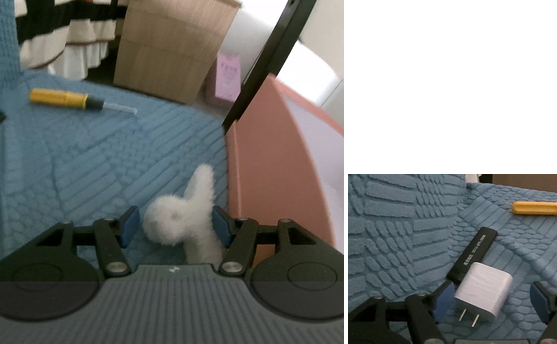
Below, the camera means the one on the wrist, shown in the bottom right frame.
[request] am i right that the surface at (353, 286) is further from camera than the surface at (462, 249)
[reply] No.
[request] The white plastic plug-in charger @ (484, 294) and the surface at (435, 223): which of them is farther from the lens?
[reply] surface at (435, 223)
[request] which of the surface at (377, 259) and the surface at (418, 299) does the camera see from farther away
[reply] surface at (377, 259)
[request] The surface at (446, 323) is how far from the camera? (in metres) Leave out the unit.
[reply] 0.18
[request] I want to know how far the surface at (540, 323) is from the camera. (in metres) Leave out the unit.
[reply] 0.17
[request] In three-dimensional space, how far apart are the surface at (435, 223) and the white plastic plug-in charger @ (484, 294)? (in metres) Leave out the unit.
[reply] 0.09
[request] How far is the surface at (540, 323) away from the surface at (462, 249)? (in metres) Leave out the unit.
[reply] 0.12
[request] The surface at (418, 299) is how far from the surface at (353, 286)? (in metres) Leave out the unit.
[reply] 0.05
